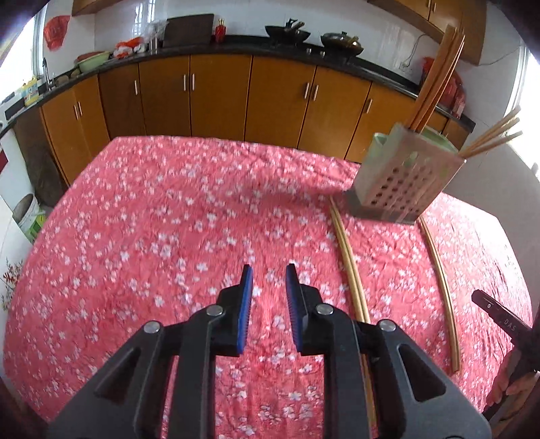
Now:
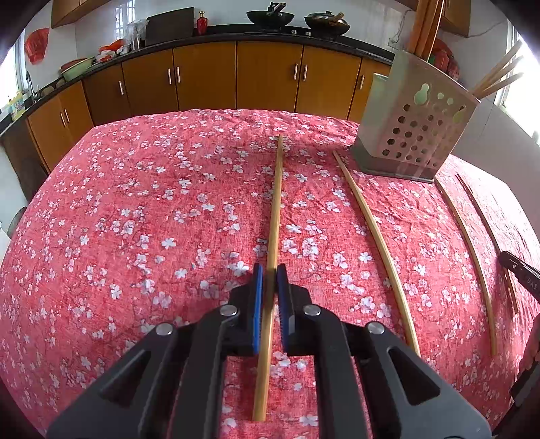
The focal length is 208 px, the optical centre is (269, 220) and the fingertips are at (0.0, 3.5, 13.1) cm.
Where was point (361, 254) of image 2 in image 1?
[341, 285]
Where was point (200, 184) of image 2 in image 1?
[224, 220]
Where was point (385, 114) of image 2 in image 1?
[377, 174]
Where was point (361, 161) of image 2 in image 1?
[353, 207]
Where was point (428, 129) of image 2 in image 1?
[413, 185]
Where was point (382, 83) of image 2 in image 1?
[379, 148]
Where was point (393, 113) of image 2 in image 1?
[383, 175]
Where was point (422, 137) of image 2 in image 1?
[406, 191]
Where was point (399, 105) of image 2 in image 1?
[389, 168]
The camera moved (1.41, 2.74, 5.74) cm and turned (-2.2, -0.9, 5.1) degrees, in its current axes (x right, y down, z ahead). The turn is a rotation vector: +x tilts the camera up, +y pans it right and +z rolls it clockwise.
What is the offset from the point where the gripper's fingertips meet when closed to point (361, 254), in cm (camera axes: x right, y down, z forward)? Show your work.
In image 1: (341, 285)
Lens distortion: too large to triangulate
Depth by eye ≈ 14.4 cm
Right of the camera ≈ 7.0 cm
Down from the camera ≈ 2.6 cm
Offset = (right, down, depth) − fingertips = (7.0, 2.6, 14.4) − (0.0, 3.5, 13.1) = (7.0, -0.9, 1.3) cm
If I closed now, would that point be between the fingertips? no
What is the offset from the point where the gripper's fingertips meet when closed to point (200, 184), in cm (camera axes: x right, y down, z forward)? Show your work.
In image 1: (224, 220)
Lens distortion: small
With the camera's turn undone = (224, 220) rotated by (2.2, 0.9, -5.1) degrees = (227, 216)
Shift in y = 216 − 184 = 32 px
Pixels from centre = 216 − 220 = -4 px
Depth = (focal length × move down − pixels from centre × move ahead) ÷ shift = (208 × 2.74 − (-4) × 5.74) ÷ 32 = (569.92 − (-22.96)) ÷ 32 = 592.88 ÷ 32 = 18.5 cm
Right of the camera ≈ -6.4 cm
Down from the camera ≈ -3.3 cm
Offset = (right, down, depth) − fingertips = (-6.4, -3.3, 18.5) − (0.0, 3.5, 13.1) = (-6.4, -6.8, 5.4) cm
If I closed now, would that point be between the fingertips? no
